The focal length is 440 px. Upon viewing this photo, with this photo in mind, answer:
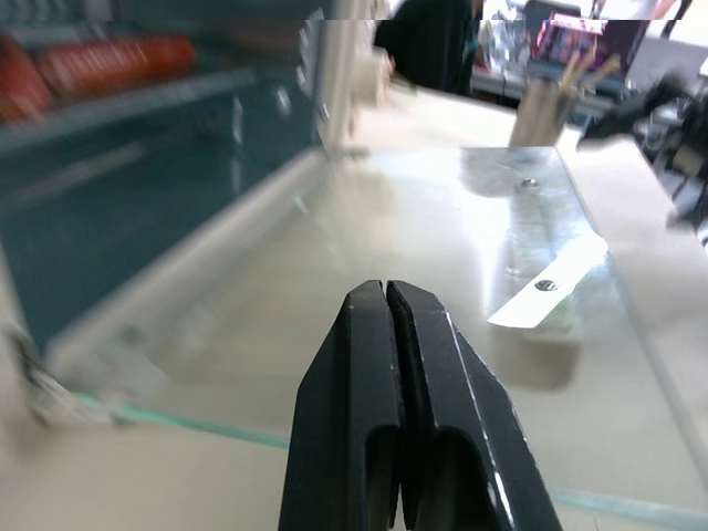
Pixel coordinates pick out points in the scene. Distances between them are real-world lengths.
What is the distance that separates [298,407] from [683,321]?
311mm

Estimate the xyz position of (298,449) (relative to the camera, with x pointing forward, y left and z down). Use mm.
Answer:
(61, 8, 26)

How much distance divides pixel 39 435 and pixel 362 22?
1.025 ft

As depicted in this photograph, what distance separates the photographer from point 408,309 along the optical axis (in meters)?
0.08

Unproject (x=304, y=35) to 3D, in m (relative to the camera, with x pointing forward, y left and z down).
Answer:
(0.313, 0.035, -0.167)

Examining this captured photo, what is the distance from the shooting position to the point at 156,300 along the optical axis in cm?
22.2

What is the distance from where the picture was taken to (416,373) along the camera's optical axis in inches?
2.57

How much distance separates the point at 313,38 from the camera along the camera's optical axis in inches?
12.59

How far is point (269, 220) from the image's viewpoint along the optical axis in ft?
1.05

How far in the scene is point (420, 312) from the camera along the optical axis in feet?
0.25

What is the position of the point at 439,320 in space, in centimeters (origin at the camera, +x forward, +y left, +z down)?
(7.4, -1.5, 0.9)

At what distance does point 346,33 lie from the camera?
12.41 inches

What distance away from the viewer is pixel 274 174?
32.9 cm

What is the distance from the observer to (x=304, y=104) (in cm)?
34.7

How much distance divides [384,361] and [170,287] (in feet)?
0.64
